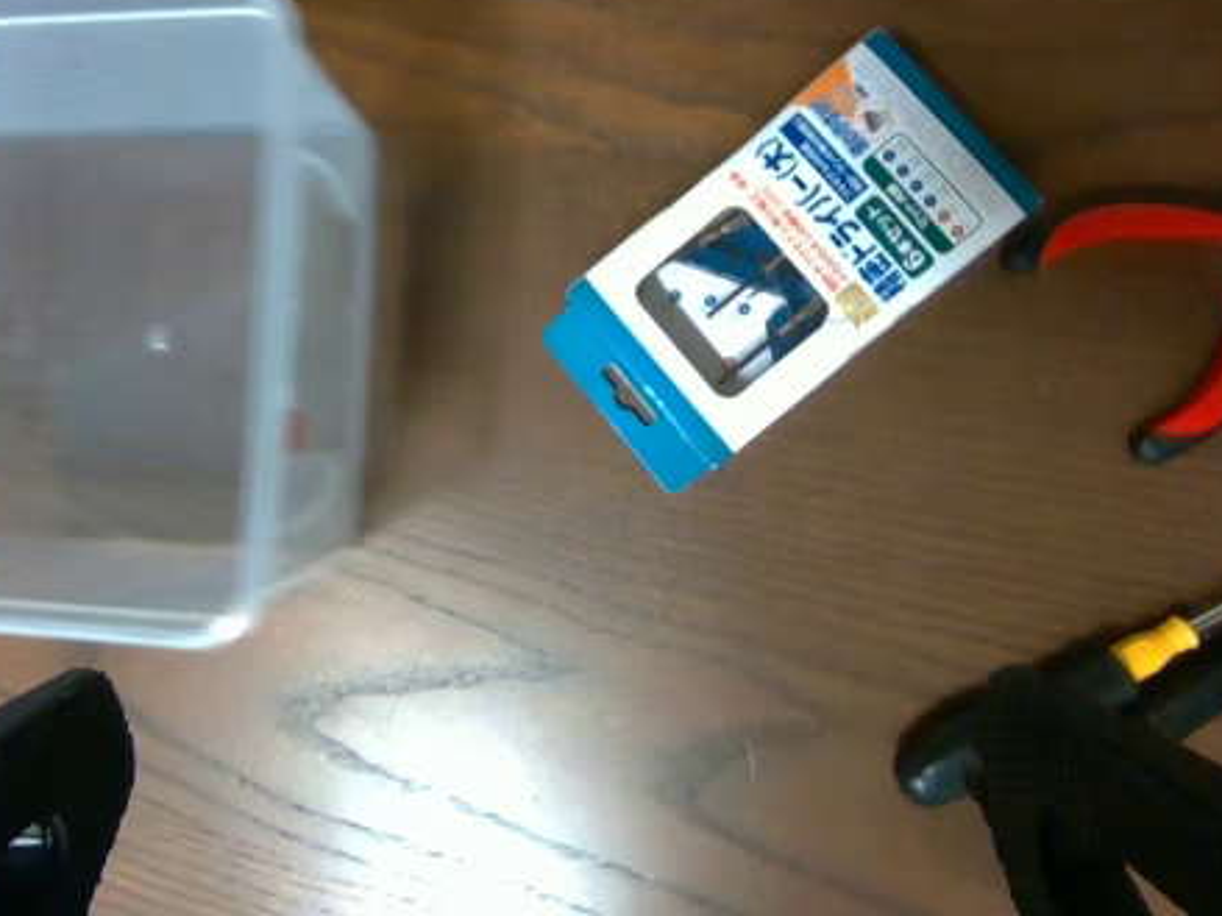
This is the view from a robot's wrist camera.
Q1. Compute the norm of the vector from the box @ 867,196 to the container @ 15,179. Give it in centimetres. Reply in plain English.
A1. Best guess: 32.7 cm.

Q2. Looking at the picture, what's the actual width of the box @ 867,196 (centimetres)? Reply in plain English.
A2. 7.2 cm, roughly.

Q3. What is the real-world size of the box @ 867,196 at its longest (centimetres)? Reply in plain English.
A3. About 14.7 cm.

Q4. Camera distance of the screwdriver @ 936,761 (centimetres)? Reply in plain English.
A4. 28.5 cm.

